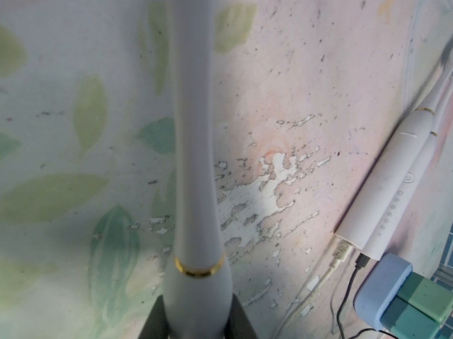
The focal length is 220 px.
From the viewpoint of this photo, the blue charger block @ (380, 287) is 302 mm away.
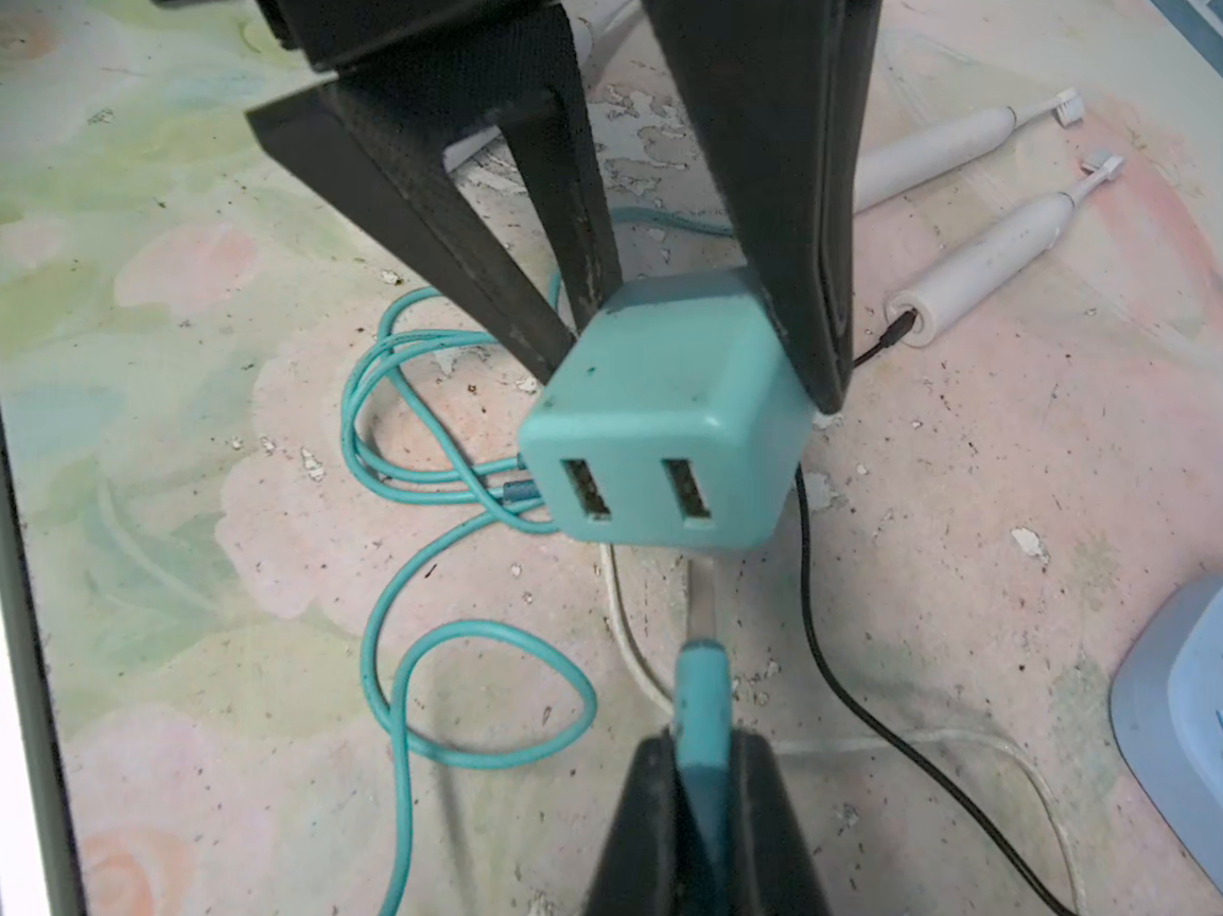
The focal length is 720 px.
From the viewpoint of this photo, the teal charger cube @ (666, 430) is 106 mm away.
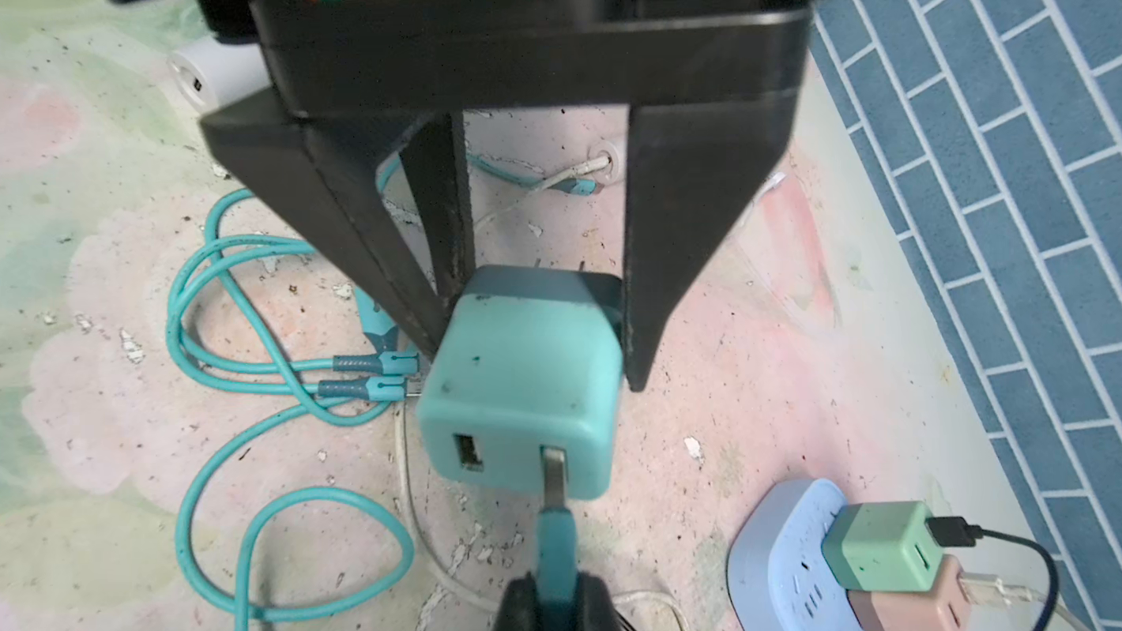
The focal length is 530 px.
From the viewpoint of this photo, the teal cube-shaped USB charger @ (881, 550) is 269 mm away.
